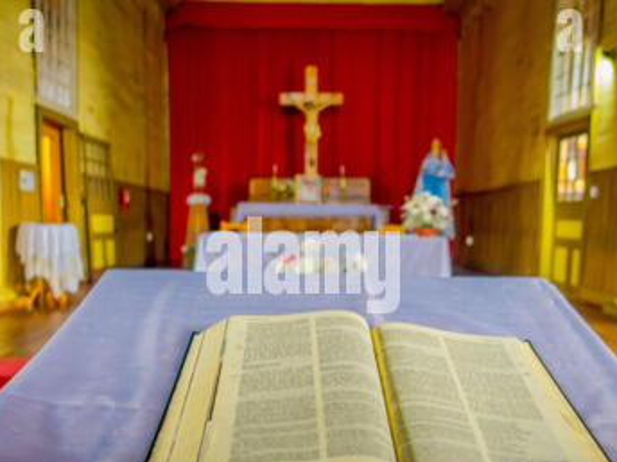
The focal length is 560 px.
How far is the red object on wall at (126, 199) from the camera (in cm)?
768.0
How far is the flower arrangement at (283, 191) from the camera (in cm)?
723.8
